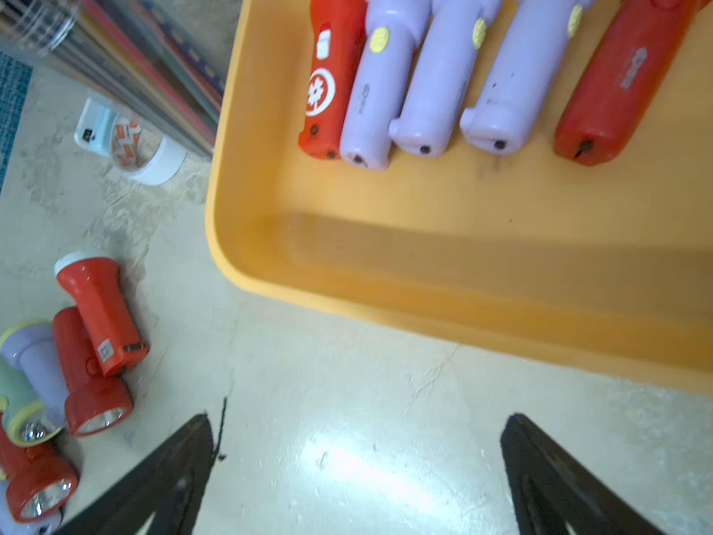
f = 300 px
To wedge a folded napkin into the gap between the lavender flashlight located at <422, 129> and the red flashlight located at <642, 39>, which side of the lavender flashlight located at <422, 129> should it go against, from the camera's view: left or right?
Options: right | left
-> right
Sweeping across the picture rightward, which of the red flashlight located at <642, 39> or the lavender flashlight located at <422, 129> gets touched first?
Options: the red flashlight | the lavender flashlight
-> the lavender flashlight
